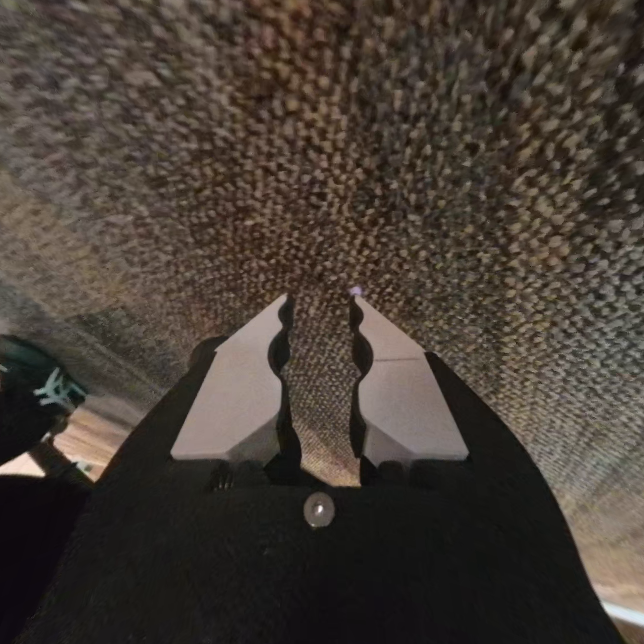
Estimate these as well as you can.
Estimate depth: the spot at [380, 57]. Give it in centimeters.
Estimated at 9.9 cm.

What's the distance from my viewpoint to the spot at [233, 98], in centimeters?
12.0 cm.

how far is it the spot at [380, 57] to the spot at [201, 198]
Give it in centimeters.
They're about 11.6 cm apart.

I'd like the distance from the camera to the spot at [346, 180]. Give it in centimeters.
Looks like 13.3 cm.

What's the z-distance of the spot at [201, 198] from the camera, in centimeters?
Depth: 16.3 cm.

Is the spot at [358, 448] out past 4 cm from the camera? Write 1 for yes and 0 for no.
1

